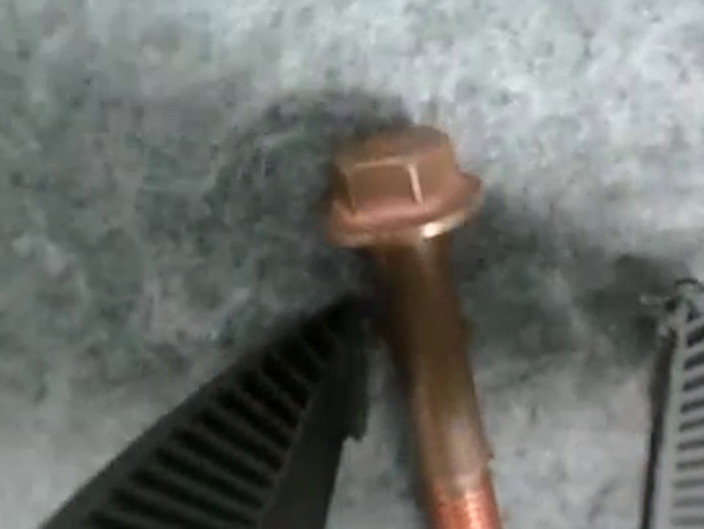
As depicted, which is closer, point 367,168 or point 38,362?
point 367,168

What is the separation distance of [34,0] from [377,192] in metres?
0.054

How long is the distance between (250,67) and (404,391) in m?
0.053

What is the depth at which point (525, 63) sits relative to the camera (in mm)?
125

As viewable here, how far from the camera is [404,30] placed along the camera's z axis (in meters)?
0.122

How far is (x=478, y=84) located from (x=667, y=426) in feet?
0.180

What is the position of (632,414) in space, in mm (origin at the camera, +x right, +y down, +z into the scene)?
(46, 24, 144)

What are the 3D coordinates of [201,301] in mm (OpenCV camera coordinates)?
(-22, 5, 134)

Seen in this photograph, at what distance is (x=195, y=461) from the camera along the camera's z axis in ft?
0.336

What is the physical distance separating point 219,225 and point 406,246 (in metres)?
0.029

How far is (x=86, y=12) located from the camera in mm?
119

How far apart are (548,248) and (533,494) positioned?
1.68 inches

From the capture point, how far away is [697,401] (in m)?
0.100

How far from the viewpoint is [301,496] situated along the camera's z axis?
4.36 inches

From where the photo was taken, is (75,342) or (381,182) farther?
(75,342)

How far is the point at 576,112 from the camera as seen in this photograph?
0.128m

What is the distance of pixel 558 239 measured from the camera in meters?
0.134

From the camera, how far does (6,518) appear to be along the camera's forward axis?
0.143 meters

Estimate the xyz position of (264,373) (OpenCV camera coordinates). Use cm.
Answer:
(-1.1, 1.4, 11.6)

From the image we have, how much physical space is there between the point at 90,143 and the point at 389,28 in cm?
4.5
